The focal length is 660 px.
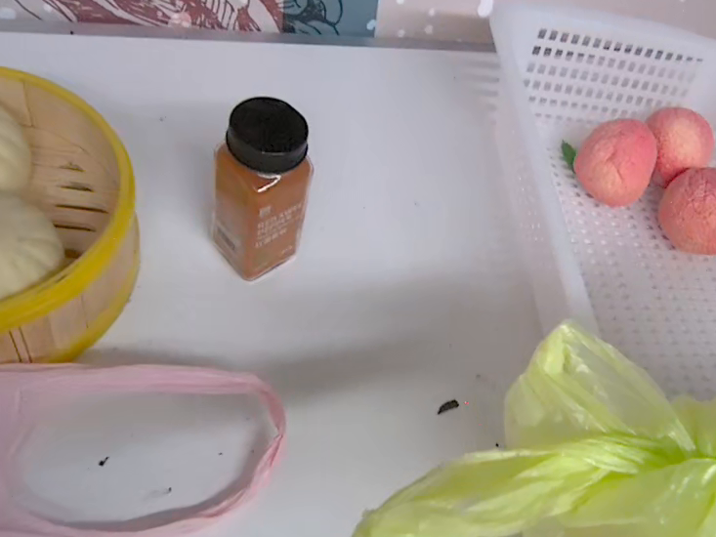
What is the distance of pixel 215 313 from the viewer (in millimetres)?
423

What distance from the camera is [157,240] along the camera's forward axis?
44.4 cm

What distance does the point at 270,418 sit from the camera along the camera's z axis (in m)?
0.392

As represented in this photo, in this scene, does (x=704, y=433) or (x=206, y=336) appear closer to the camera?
(x=704, y=433)

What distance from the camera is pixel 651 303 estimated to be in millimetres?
487

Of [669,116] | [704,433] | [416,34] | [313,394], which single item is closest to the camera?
[704,433]

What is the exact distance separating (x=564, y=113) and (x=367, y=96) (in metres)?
0.172

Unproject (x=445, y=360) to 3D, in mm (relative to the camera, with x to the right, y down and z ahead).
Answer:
(60, 57, 432)

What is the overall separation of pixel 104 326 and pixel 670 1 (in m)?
0.672

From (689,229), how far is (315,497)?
343 mm

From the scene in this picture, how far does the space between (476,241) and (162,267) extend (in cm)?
21.7

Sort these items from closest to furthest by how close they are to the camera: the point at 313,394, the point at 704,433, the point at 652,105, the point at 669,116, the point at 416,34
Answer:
the point at 704,433 → the point at 313,394 → the point at 669,116 → the point at 652,105 → the point at 416,34

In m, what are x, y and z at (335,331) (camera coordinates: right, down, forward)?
(-0.011, 0.037, 0.431)

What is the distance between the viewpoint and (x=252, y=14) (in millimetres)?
599

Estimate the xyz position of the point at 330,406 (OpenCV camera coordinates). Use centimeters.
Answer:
(-1.3, 7.6, 40.2)

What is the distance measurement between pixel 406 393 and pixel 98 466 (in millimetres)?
169

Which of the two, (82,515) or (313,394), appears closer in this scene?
(82,515)

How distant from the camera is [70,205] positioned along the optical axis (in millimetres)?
418

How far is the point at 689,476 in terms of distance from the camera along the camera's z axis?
0.182 m

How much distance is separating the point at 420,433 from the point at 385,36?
393 mm

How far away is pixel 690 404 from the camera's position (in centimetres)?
21.3

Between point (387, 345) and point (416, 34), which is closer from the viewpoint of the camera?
point (387, 345)

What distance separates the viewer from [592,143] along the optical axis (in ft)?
1.661
